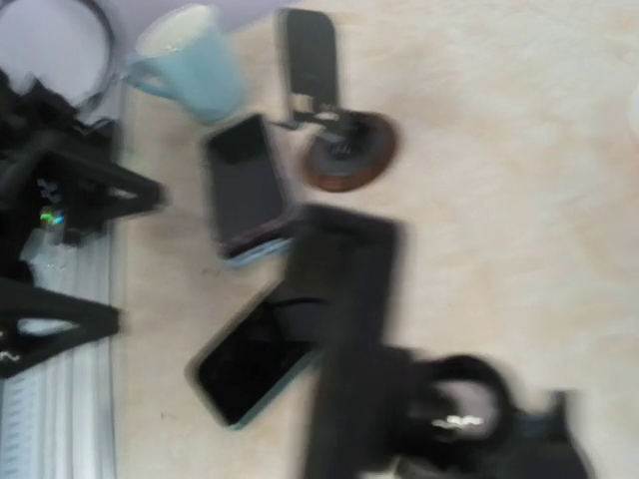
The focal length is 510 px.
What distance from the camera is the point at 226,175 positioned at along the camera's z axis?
0.462 metres

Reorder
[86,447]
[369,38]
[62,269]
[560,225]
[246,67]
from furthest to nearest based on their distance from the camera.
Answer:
[246,67], [369,38], [62,269], [86,447], [560,225]

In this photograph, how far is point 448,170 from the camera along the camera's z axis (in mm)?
403

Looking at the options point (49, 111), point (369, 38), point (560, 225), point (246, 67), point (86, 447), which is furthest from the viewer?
point (246, 67)

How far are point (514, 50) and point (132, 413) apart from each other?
470mm

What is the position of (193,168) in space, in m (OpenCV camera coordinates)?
(-0.127, -0.075, 0.522)

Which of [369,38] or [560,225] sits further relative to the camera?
[369,38]

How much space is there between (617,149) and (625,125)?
0.028m

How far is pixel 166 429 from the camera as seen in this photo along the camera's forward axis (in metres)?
0.360

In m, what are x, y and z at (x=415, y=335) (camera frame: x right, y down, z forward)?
(0.068, 0.064, 0.335)

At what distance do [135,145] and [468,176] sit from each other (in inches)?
15.61

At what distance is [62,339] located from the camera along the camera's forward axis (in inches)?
9.39

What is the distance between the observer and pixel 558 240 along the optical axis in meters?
0.335

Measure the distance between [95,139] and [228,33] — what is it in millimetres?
253

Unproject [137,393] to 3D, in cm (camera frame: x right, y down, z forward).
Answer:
(-14.2, 12.3, 38.6)

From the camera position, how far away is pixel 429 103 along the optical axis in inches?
17.85

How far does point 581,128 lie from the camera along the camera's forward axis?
0.379 m

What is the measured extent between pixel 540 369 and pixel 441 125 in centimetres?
23.0

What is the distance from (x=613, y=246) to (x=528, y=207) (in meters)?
0.068

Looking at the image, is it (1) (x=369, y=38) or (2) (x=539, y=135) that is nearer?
(2) (x=539, y=135)

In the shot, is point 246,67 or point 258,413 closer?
point 258,413

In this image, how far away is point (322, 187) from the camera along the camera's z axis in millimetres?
435

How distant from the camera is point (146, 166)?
1.828 feet
